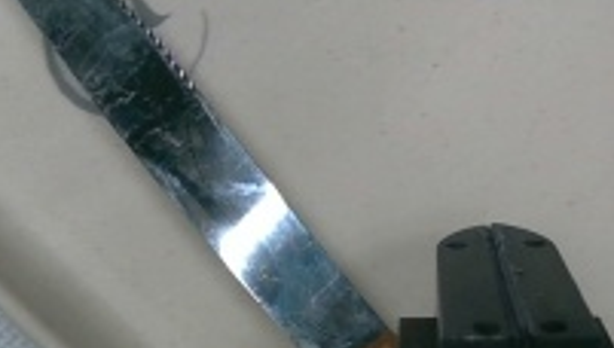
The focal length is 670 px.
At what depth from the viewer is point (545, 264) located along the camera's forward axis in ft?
0.275

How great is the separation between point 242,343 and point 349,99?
4.7cm

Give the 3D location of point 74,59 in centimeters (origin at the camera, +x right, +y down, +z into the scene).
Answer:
(-4.0, -2.0, 13.2)

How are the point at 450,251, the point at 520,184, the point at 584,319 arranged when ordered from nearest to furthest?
the point at 584,319 → the point at 450,251 → the point at 520,184

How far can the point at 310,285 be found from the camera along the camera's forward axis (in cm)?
11.3

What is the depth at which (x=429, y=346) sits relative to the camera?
7.9cm

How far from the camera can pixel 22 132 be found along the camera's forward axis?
0.423 feet

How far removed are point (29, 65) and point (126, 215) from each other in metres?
0.034

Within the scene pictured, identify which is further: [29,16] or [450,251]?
[29,16]

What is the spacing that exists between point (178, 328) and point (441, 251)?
4.7cm

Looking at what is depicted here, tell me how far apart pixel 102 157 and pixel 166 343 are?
1.39 inches

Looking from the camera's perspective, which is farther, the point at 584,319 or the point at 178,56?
the point at 178,56

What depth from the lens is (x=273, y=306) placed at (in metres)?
0.113

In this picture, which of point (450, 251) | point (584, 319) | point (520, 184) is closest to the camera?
point (584, 319)

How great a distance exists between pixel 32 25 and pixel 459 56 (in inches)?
3.09

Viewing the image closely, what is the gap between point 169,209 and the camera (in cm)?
12.2

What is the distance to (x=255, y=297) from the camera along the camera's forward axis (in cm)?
11.3

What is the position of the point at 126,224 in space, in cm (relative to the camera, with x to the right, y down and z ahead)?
(-3.0, 0.9, 12.2)

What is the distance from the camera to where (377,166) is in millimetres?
120

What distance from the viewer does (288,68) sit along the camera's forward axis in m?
0.128

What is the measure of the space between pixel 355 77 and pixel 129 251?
0.165 feet

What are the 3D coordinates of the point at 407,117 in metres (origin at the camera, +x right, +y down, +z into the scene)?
(0.019, -0.010, 0.122)

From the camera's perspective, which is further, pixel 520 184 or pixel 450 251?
pixel 520 184
